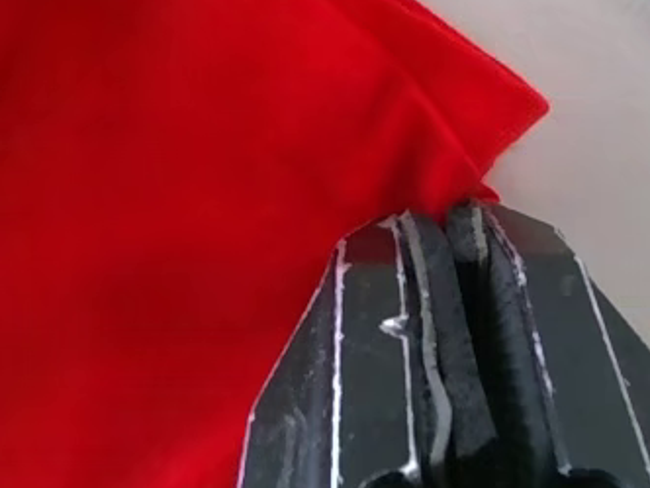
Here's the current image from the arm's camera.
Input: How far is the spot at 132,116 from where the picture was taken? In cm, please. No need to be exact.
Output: 10 centimeters.
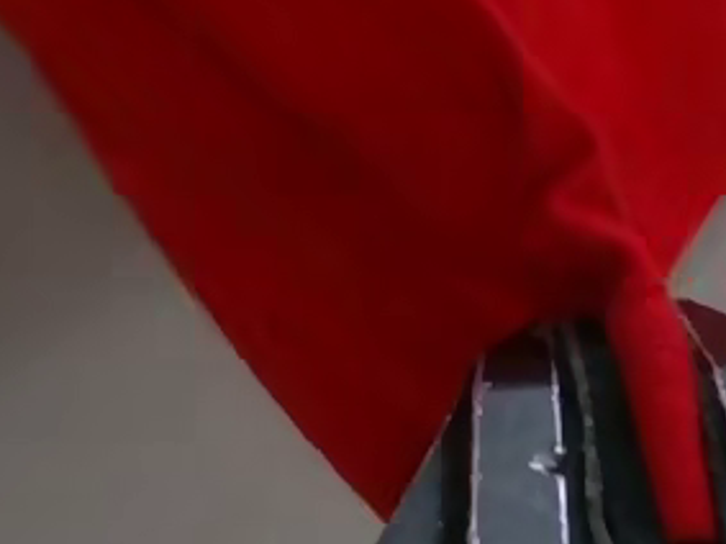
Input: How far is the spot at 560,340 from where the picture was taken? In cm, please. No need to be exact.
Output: 8 centimeters.
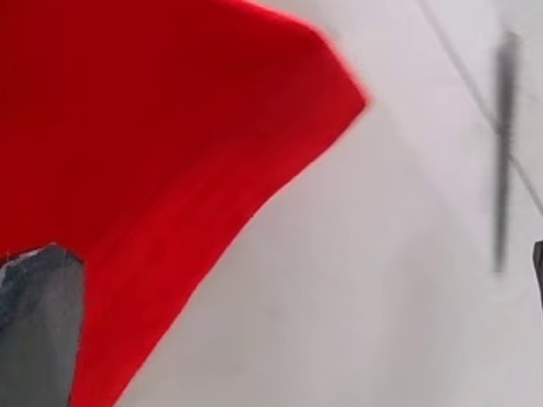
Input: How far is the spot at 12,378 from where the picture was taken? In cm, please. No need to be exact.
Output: 7 centimeters.
